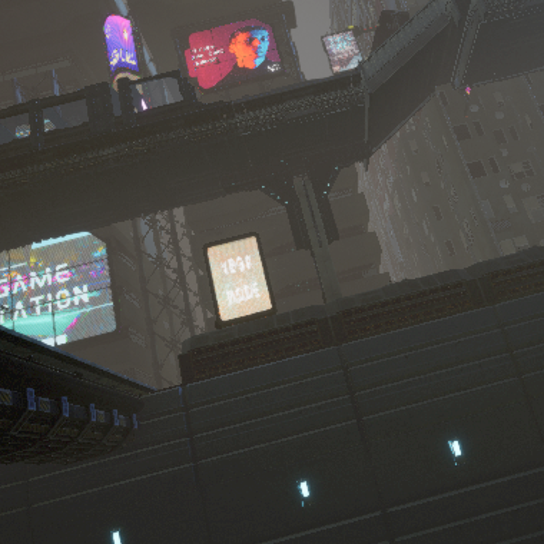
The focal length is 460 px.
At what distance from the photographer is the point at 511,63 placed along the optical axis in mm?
25905

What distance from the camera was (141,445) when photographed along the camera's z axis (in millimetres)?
16424

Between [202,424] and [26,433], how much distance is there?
599cm

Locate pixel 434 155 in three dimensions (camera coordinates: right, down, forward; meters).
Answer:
(12.27, -8.49, 34.51)

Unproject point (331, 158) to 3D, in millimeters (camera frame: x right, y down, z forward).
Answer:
(3213, -5641, 24443)

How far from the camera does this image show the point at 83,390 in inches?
530

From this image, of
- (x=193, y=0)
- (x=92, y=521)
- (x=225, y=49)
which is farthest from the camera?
(x=193, y=0)

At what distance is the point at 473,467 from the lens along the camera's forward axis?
14.2 m

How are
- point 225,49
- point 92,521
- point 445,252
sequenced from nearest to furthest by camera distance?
1. point 92,521
2. point 445,252
3. point 225,49

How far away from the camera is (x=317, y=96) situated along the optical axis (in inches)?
878

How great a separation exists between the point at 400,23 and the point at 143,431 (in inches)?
1065

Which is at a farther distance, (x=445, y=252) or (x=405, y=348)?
(x=445, y=252)

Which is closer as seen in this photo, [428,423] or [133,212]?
[428,423]

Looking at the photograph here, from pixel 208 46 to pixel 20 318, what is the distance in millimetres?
22706

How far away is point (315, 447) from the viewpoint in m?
15.2

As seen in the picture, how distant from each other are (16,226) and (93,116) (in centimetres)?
716

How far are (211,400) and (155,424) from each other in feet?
7.05

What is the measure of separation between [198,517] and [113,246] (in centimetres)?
2317

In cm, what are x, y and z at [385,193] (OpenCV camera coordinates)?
(1365, -885, 5453)

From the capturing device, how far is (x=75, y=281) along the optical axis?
32.0 meters

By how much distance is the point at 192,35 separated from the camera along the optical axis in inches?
1459

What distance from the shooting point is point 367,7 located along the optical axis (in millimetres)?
42615
